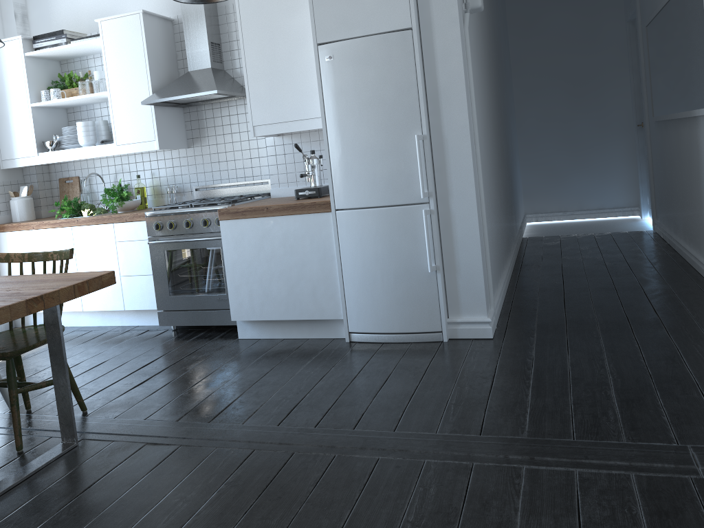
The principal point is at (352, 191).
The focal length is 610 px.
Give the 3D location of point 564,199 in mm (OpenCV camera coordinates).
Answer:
(2759, 103, 7874)

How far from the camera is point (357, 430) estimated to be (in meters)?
2.50

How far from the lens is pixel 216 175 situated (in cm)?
485

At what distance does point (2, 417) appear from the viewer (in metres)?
3.07

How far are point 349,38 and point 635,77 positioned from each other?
4960mm

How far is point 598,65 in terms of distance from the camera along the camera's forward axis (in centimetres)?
760

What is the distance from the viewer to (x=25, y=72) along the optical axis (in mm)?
4887

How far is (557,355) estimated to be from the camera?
3.11 metres

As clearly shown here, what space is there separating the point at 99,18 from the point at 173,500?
12.1 ft

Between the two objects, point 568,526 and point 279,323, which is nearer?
point 568,526

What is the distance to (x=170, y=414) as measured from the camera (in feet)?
9.46

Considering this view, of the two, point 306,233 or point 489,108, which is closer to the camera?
point 306,233

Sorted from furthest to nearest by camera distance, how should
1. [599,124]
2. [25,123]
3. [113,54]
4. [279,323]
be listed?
[599,124] → [25,123] → [113,54] → [279,323]

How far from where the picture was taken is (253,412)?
9.17 feet

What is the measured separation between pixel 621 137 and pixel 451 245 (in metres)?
5.03

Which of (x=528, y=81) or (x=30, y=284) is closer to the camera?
(x=30, y=284)

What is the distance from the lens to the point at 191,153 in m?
4.91

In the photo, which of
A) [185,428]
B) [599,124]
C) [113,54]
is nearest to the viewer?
[185,428]

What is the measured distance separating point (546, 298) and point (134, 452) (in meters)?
2.86

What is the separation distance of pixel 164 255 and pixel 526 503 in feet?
10.2

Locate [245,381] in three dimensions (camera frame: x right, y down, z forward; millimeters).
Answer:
(-562, 1005, 3201)

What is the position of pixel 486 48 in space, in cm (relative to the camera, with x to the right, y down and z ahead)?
(107, -114, 482)

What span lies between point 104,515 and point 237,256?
196 centimetres
